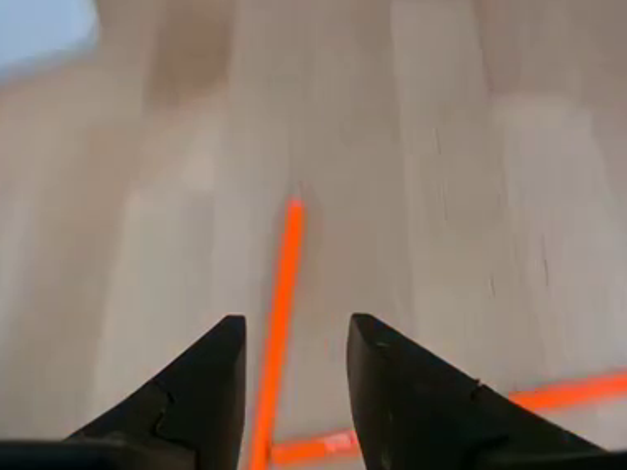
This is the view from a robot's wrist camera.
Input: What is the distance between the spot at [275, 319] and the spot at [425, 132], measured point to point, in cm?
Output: It comes to 12.5cm.
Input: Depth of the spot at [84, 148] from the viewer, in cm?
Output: Maybe 27.7cm.
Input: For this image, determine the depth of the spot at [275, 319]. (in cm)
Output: 23.5cm from the camera.
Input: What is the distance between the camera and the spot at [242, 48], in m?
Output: The spot at [242, 48] sits about 0.309m away.
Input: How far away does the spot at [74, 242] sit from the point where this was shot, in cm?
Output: It's about 25.1cm away.
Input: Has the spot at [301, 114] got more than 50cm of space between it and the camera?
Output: No
